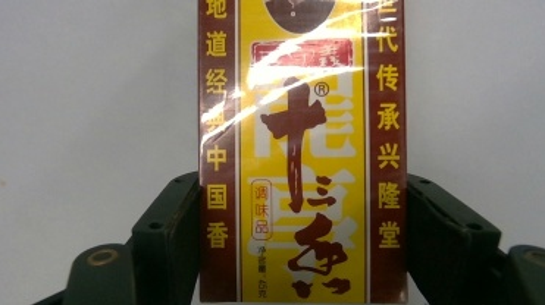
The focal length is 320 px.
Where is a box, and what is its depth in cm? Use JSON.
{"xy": [304, 169], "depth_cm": 8.0}
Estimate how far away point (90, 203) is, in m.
0.129
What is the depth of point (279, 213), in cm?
8.1
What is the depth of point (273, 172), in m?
0.081
